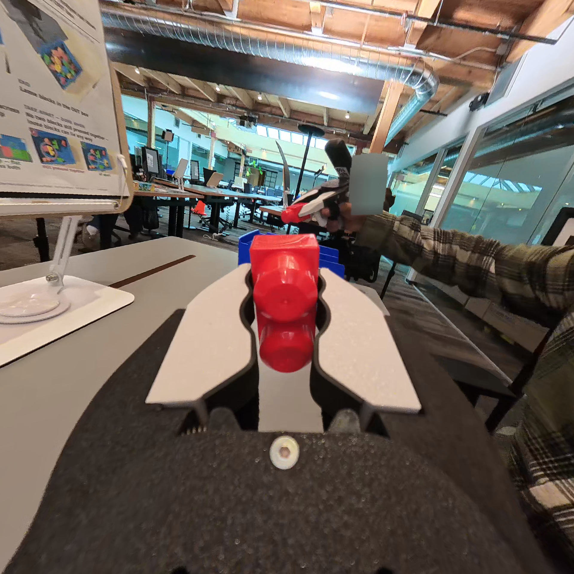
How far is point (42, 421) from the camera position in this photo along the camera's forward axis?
0.212m

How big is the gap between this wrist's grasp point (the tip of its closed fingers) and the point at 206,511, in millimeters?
114

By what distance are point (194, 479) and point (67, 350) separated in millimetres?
352

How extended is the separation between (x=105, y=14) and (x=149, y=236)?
328.4 centimetres

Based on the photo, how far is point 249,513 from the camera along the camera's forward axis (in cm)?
4.2

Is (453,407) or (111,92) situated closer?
(453,407)

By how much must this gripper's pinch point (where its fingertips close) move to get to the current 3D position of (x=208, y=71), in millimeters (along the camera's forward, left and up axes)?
(3829, 1299, 3553)

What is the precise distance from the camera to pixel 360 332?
84 mm

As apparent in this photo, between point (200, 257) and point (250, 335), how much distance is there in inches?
27.53

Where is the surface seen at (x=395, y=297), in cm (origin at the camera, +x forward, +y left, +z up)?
(333.8, -150.2, -13.9)

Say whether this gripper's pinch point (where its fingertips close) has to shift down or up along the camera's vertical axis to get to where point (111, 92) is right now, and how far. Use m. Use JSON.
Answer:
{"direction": "up", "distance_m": 0.288}

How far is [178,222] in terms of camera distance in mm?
3400

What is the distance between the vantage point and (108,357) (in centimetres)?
29.5

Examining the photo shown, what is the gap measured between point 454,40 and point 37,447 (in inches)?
189.88

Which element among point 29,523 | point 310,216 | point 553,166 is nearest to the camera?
point 29,523

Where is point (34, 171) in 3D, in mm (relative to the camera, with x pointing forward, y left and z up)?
(275, 288, 132)

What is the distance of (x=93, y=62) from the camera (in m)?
0.336

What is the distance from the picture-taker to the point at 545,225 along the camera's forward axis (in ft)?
8.162

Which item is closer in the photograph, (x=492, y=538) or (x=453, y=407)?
(x=492, y=538)

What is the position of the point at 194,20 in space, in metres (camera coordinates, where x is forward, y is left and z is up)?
(3.287, 1.259, 3.642)

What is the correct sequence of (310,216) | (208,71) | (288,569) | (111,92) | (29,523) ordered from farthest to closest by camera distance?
(208,71) → (310,216) → (111,92) → (29,523) → (288,569)

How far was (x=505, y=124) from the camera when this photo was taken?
3.097 metres

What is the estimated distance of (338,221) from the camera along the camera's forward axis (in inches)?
21.34

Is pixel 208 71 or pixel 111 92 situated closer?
pixel 111 92

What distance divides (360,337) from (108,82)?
0.522m

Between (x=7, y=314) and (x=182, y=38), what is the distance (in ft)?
15.930

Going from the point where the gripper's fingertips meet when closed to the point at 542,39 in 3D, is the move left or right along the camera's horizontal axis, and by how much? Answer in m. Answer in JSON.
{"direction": "right", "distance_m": 2.426}
